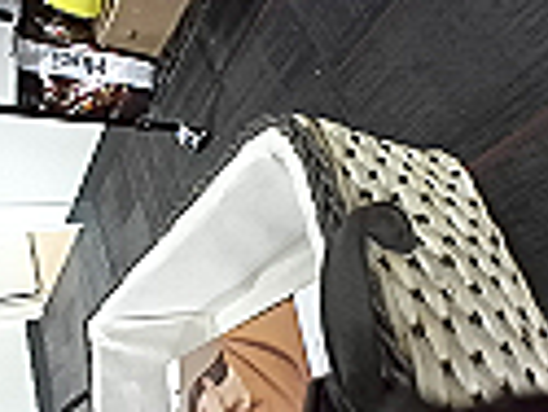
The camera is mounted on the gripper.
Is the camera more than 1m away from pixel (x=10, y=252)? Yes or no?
Yes.
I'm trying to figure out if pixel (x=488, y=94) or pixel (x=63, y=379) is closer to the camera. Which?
Pixel (x=488, y=94).
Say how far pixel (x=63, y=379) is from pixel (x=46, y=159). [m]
Around 1.6m.
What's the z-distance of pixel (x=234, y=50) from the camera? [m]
Around 1.0m.
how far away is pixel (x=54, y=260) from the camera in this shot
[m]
Around 2.7m.
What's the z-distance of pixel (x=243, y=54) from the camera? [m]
Around 1.0m.
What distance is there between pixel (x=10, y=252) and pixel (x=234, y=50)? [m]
Around 2.5m.
